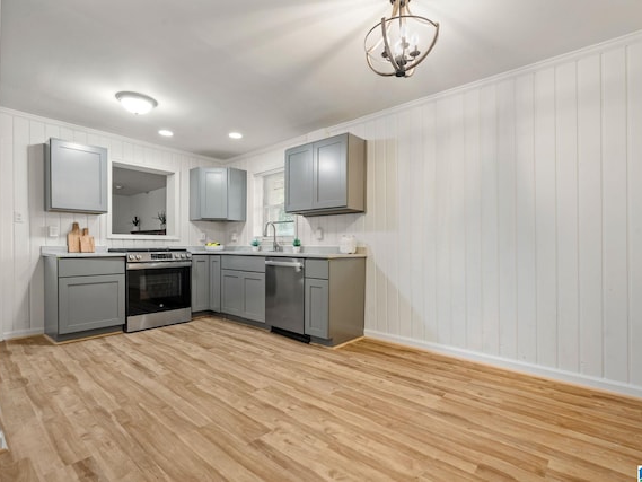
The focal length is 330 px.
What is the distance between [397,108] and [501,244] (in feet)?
5.46

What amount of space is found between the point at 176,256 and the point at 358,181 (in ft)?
8.09

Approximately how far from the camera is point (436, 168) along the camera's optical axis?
10.1ft

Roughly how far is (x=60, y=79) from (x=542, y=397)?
14.4 feet

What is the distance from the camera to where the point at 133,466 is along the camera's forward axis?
146 cm

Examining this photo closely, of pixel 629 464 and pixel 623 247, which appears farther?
pixel 623 247

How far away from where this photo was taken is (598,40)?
7.43ft

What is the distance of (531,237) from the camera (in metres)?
2.56

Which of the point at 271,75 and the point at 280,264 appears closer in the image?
the point at 271,75

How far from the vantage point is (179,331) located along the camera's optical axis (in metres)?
3.76

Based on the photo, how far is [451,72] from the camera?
106 inches

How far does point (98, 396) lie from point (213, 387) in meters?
0.70

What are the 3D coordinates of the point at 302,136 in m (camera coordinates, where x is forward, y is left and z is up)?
(4.29, 0.24, 1.36)

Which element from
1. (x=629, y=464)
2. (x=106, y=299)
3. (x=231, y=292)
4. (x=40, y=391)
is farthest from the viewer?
(x=231, y=292)

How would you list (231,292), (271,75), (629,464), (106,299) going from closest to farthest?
(629,464) → (271,75) → (106,299) → (231,292)

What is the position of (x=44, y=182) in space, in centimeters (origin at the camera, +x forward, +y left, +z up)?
(362, 304, 64)

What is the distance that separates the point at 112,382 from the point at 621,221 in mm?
3659

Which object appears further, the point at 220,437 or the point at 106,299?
the point at 106,299

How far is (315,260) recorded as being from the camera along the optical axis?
327 cm

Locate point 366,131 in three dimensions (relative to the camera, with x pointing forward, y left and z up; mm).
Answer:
(3663, -497, 1209)

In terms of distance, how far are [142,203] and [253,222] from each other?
5483 millimetres

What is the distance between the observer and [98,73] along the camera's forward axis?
2.70 m

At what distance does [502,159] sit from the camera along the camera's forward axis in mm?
2715
